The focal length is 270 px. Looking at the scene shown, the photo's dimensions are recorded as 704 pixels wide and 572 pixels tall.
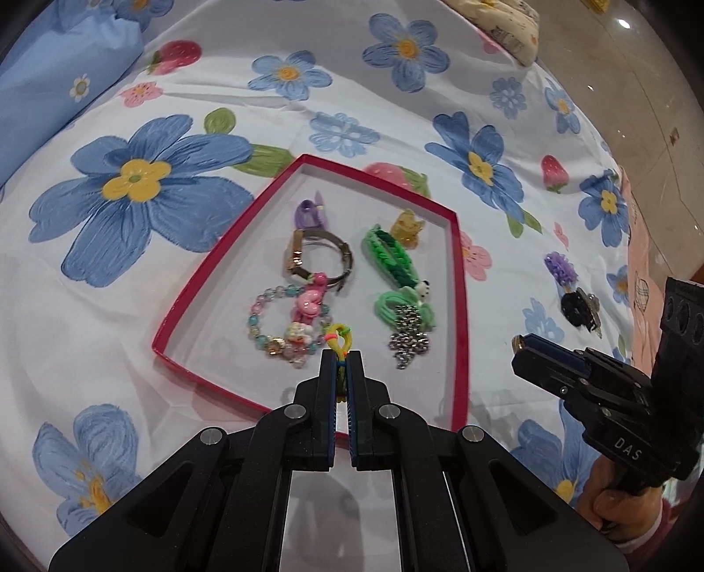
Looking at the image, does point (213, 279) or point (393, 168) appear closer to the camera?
point (213, 279)

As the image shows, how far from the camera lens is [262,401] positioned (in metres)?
0.161

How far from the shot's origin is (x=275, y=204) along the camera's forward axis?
0.869ft

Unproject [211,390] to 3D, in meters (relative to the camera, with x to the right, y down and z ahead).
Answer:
(-0.078, 0.062, 0.146)

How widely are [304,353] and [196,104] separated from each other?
40.2cm

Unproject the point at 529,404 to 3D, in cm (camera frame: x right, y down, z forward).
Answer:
(19.5, 11.7, 21.1)

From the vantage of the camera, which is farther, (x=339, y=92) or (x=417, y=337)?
(x=339, y=92)

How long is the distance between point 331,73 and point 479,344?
495 mm

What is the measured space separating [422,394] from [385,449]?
0.469ft

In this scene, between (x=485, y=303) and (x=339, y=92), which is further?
(x=339, y=92)

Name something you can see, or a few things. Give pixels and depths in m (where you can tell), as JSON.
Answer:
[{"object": "watch", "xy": [315, 260], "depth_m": 0.244}, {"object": "small yellow loop charm", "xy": [340, 341]}, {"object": "silver chain charm", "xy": [407, 341]}, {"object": "bead bracelet", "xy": [291, 331]}]

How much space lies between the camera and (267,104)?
34.5cm

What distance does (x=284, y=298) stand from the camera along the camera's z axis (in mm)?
210

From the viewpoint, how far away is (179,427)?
114 millimetres

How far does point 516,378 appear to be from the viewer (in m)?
0.227

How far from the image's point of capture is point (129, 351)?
140 mm

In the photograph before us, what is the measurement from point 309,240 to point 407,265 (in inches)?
3.84

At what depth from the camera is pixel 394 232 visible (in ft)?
0.919
